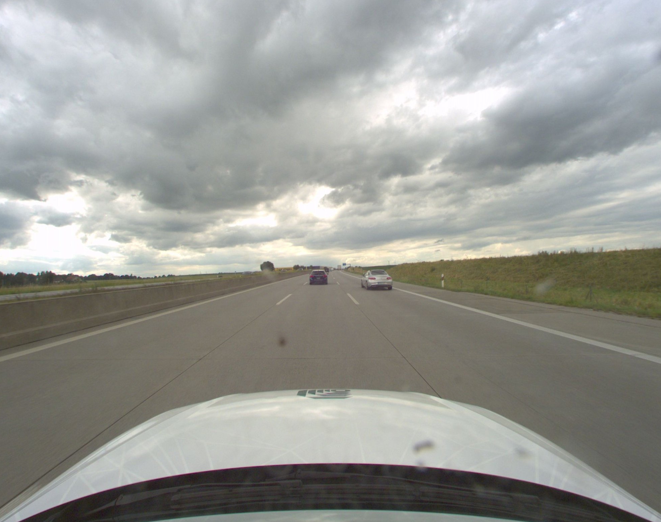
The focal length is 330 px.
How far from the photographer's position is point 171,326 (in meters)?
8.97

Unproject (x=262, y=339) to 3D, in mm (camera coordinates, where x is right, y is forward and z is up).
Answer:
(-1519, 7075, -1705)

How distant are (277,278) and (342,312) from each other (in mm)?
33669

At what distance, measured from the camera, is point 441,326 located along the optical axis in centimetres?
853

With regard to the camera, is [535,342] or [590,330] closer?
[535,342]

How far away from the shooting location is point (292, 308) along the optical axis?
1262 cm

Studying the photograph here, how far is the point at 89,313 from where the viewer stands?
8780 mm

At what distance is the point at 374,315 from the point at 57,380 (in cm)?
795

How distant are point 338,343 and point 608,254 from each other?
153ft

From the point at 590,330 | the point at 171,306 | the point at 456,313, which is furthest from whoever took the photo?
the point at 171,306

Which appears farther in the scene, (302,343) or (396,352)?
(302,343)

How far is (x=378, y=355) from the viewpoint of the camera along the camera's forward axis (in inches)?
225

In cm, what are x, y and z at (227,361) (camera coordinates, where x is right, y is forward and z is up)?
(-172, 533, -165)

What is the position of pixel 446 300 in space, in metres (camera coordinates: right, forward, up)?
(5.30, 15.23, -1.80)

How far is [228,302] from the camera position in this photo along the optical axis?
15.3 meters

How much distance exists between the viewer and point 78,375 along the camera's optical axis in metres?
4.68

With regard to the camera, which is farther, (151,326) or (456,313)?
(456,313)

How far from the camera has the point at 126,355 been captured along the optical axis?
577 centimetres

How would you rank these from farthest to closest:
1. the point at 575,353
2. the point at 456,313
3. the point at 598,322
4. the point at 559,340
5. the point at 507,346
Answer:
the point at 456,313 → the point at 598,322 → the point at 559,340 → the point at 507,346 → the point at 575,353

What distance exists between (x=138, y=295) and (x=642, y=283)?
126 ft

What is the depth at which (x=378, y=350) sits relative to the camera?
6021 mm

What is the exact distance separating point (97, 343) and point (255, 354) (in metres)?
3.70

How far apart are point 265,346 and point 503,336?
16.9ft
